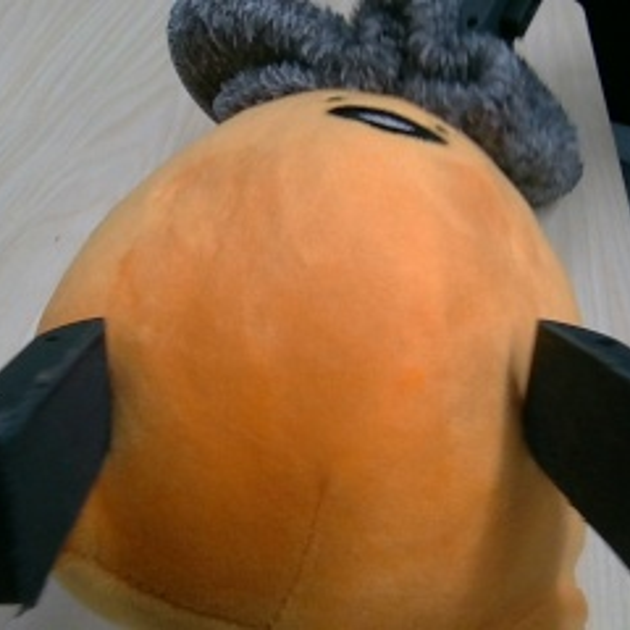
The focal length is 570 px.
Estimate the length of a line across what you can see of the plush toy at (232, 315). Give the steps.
Physical span ≈ 10.1 cm
Edges: (45, 315), (576, 315)
Apparent span = 576 - 45 = 531 px
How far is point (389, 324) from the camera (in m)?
0.08
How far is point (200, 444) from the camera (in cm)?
8.6
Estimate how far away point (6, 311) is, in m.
0.21
